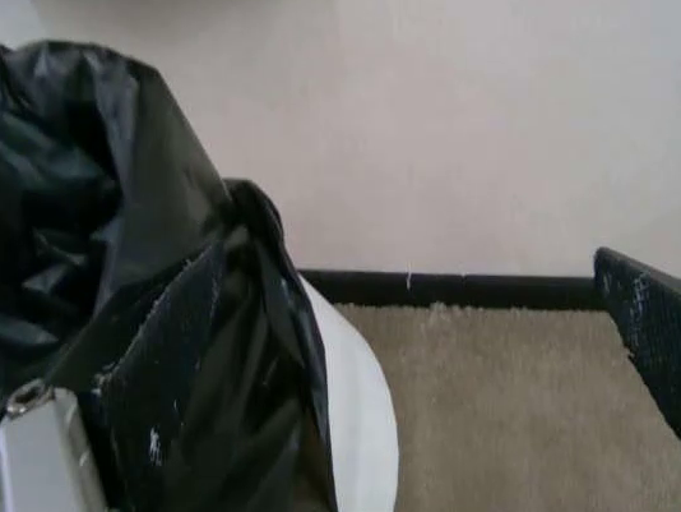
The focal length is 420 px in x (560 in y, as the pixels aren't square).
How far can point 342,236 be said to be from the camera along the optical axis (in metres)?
0.553

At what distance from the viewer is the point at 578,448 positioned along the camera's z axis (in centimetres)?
51.1

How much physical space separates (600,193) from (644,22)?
0.507ft

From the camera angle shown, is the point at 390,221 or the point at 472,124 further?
the point at 390,221

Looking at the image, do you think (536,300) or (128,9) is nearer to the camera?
(128,9)

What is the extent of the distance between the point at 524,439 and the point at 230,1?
1.662 ft

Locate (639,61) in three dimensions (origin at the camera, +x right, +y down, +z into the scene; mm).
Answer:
(267, -130, 352)

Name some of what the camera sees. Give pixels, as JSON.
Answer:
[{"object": "white trash bin", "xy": [362, 414]}]

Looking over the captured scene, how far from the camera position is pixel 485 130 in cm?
41.7

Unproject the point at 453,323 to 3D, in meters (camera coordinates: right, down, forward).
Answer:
(0.167, 0.075, 0.609)

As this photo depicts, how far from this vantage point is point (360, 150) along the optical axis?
45.7 centimetres

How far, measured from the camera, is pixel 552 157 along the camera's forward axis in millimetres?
427

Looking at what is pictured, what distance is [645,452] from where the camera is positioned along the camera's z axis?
49.8 centimetres

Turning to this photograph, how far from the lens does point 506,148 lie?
1.400 ft

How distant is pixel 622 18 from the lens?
0.332 m

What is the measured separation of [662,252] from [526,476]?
0.267m

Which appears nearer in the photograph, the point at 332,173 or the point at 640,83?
the point at 640,83

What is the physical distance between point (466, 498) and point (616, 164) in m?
0.333
